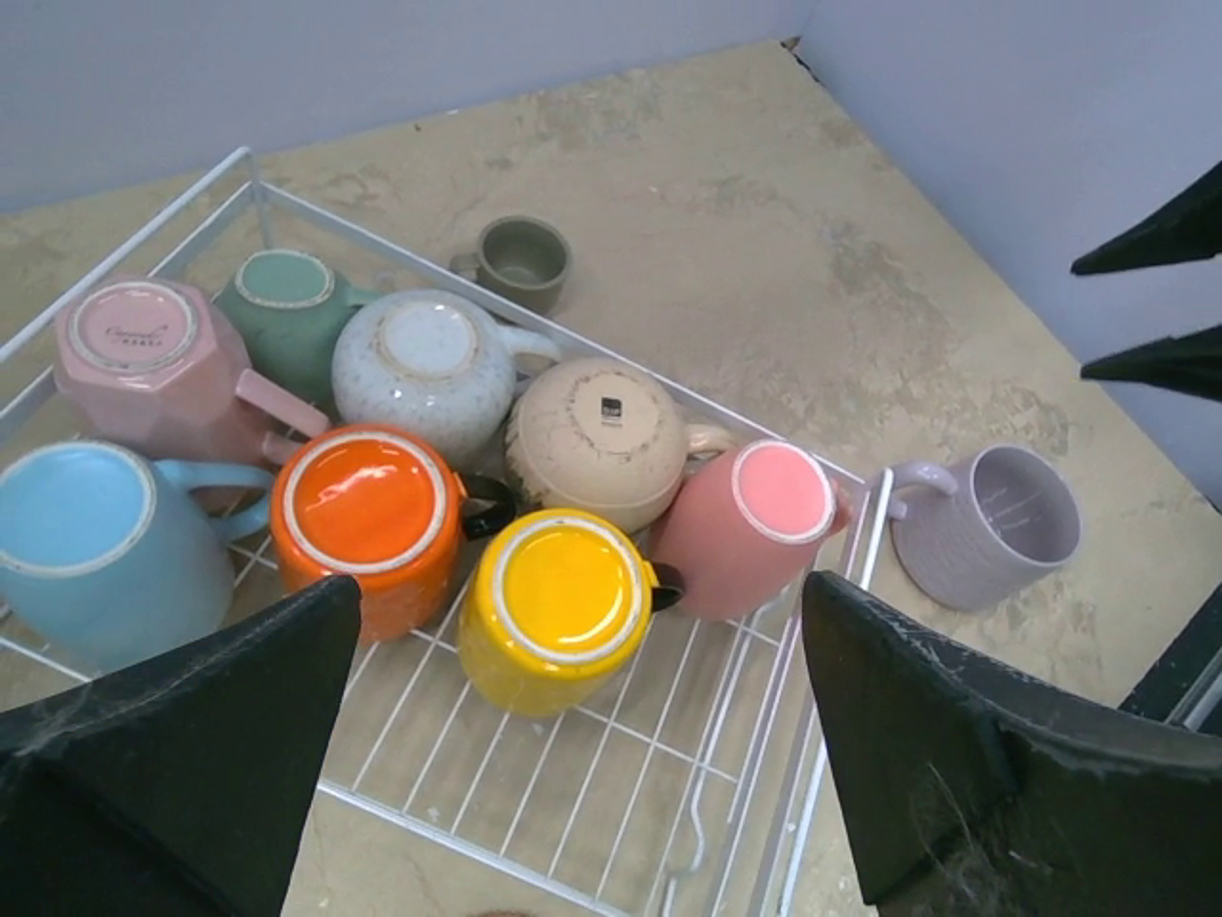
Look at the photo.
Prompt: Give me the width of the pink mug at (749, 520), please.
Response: roughly 9.4 cm

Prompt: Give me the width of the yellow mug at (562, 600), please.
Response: roughly 7.9 cm

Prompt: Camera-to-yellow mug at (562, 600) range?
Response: Approximately 33.8 cm.

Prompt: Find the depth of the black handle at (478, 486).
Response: Maybe 37.2 cm.

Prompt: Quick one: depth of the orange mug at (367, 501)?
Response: It's roughly 33.3 cm from the lens.

